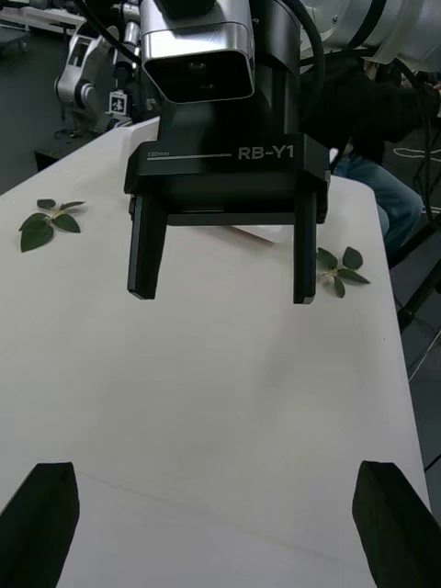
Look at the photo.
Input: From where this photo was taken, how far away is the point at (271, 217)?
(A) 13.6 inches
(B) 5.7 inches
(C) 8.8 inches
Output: C
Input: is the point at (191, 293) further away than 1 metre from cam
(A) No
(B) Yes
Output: A
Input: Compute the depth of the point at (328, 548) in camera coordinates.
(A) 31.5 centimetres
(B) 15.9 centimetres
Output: A
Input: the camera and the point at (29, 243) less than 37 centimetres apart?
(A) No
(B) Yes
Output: A
